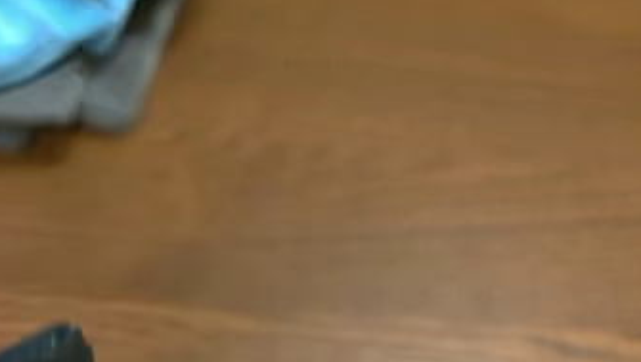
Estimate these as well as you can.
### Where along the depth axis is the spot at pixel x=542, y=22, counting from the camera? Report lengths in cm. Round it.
52 centimetres

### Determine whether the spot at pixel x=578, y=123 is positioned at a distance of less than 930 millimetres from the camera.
yes

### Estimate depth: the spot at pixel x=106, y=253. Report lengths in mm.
353 millimetres

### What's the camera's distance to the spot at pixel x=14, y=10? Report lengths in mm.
334 millimetres

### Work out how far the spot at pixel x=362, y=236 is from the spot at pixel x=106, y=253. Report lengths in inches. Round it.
6 inches

